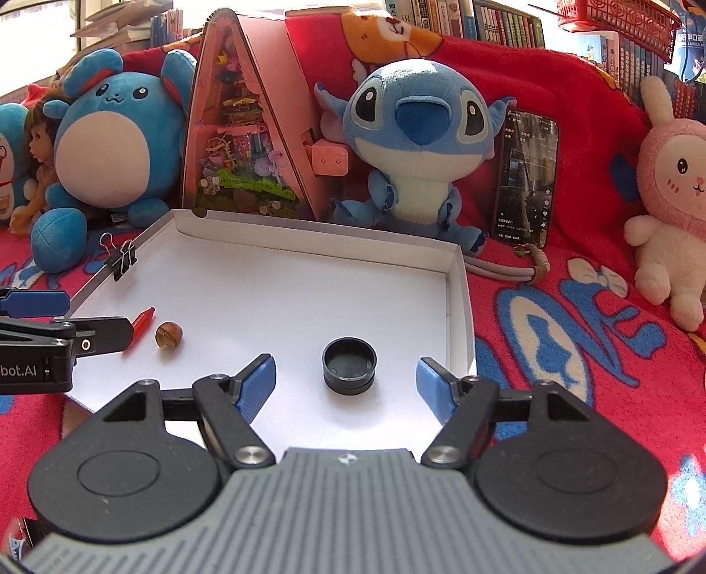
Question: i need the depth for the box at (x=309, y=247)
[cm] Tell me briefly.
Answer: I'd say 30.7 centimeters.

Question: i need the depth for the phone at (x=525, y=177)
[cm] Tell me briefly.
Answer: I'd say 33.3 centimeters.

Question: i need the depth for the nut at (x=169, y=336)
[cm] Tell me briefly.
Answer: I'd say 20.5 centimeters.

Question: i need the depth for the black round cap at (x=349, y=360)
[cm] Tell me briefly.
Answer: I'd say 20.9 centimeters.

Question: i need the depth for the surface at (x=124, y=274)
[cm] Tell me briefly.
Answer: I'd say 25.8 centimeters.

Question: i need the depth for the red stick at (x=144, y=325)
[cm] Tell me briefly.
Answer: I'd say 22.1 centimeters.

Question: Is it the case that the surface at (x=266, y=430) lies farther from the camera than the surface at (x=469, y=148)? Yes or no?
Answer: no

Question: Give me the depth of the surface at (x=445, y=119). [cm] Tell me briefly.
Answer: Around 24.5 centimeters.

